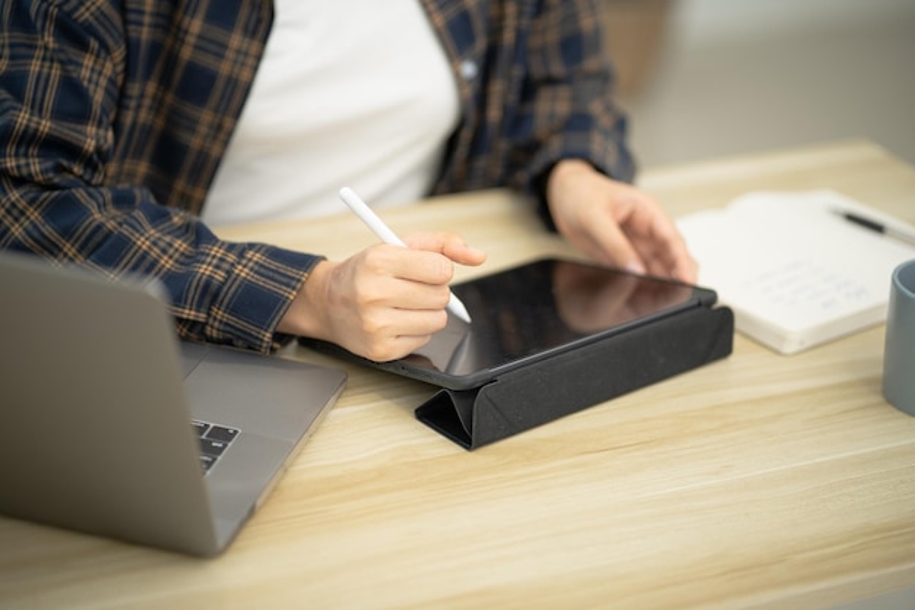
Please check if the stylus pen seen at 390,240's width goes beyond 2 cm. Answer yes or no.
No.
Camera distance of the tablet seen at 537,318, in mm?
1115
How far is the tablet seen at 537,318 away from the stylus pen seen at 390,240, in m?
0.122
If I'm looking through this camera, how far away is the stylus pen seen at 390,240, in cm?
109.3
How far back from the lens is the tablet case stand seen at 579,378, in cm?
106.2
